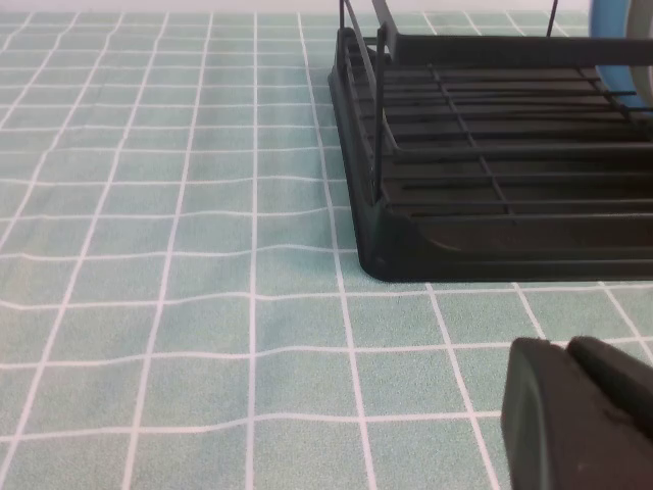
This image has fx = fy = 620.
Guess how far pixel [494, 270] is from the lens. Round it. Use a full sentence. Answer: The image puts pixel [494, 270] at a depth of 0.35 meters.
Is the camera more than 0.5 meters away from pixel [370, 365]? Answer: No
From the camera, how far is pixel [85, 251]? Round it. Use a full sentence. Answer: From where the picture was taken, pixel [85, 251] is about 0.38 meters away.
